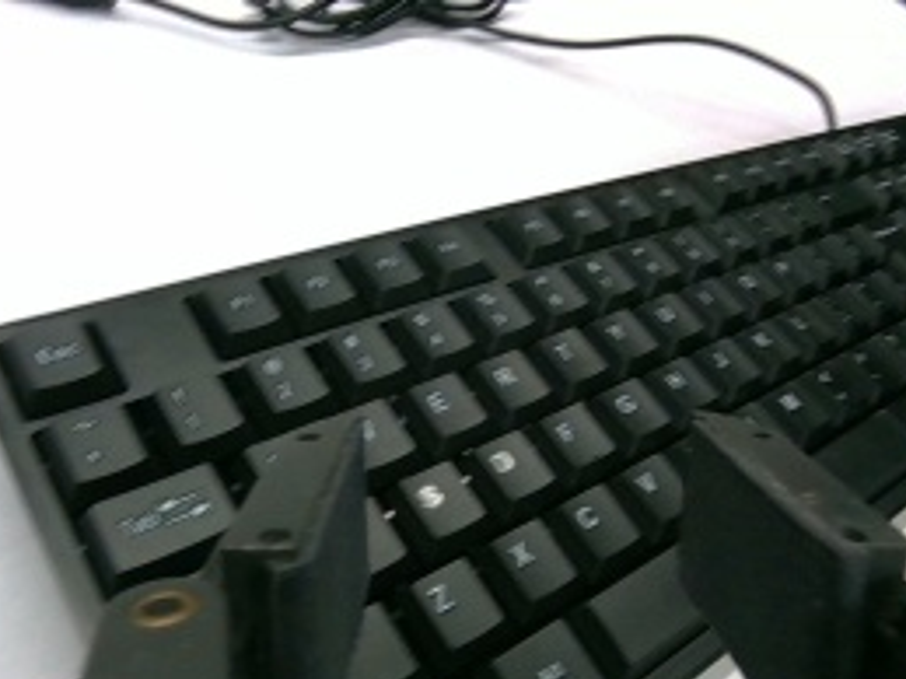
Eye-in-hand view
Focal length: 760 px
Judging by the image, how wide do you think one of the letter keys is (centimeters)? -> Approx. 1.6 cm
